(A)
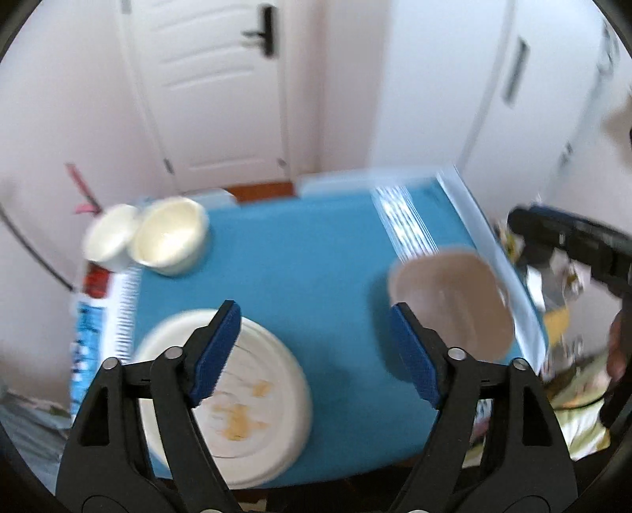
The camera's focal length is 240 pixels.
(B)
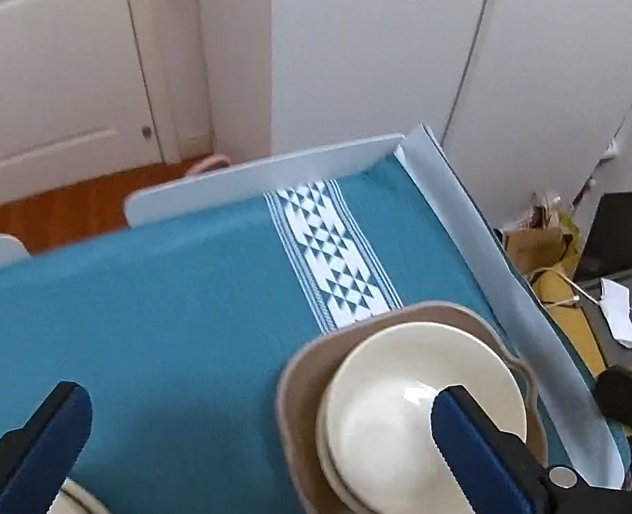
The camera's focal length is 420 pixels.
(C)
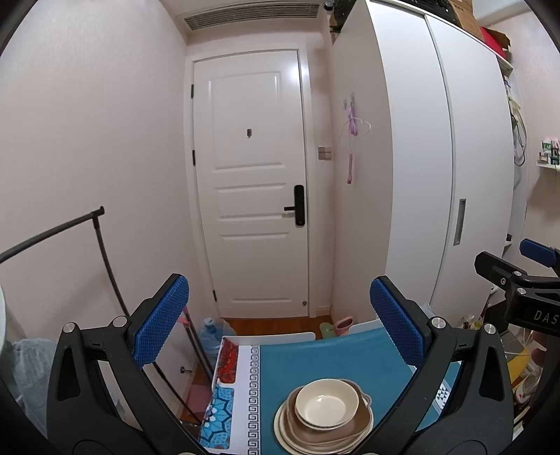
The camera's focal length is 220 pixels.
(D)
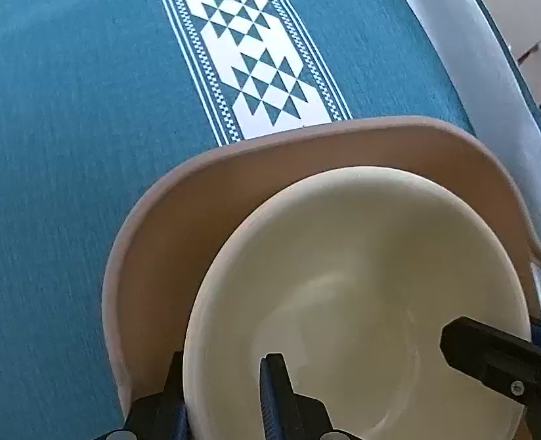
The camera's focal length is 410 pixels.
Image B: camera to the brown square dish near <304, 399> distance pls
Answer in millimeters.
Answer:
237
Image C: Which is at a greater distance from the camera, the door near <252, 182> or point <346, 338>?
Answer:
door near <252, 182>
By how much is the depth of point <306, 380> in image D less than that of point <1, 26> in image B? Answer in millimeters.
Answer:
582
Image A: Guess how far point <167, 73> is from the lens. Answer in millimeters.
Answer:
715
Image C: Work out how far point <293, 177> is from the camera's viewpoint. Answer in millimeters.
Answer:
1312
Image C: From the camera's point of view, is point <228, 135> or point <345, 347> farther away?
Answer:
point <228, 135>
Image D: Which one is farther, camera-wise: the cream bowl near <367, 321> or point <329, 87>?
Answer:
point <329, 87>
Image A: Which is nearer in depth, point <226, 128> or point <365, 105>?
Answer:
point <365, 105>
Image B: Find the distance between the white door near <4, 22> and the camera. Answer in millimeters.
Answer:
723
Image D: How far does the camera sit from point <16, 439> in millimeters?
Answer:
128
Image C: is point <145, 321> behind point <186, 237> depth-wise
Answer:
No.
